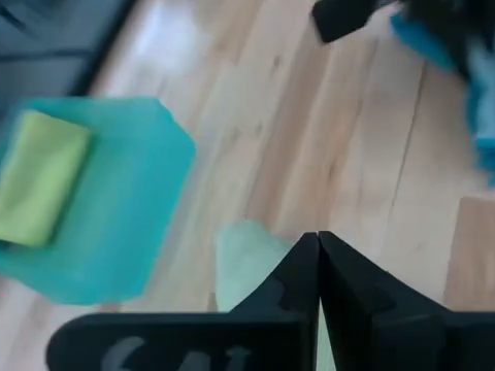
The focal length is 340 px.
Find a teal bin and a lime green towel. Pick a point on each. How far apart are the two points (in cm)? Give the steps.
Teal bin: pixel (150, 169), depth ≈ 29.6 cm
Lime green towel: pixel (21, 210), depth ≈ 37.3 cm
Difference across the image ≈ 18.3 cm
Depth difference = 37.3 - 29.6 = 7.7 cm
Straight-line distance = sqrt(difference across the image^2 + depth difference^2) = sqrt(18.3^2 + 7.7^2) = 19.9 cm
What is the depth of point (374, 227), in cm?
24.3
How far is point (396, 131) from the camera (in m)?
0.26
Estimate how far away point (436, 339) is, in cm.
3.8
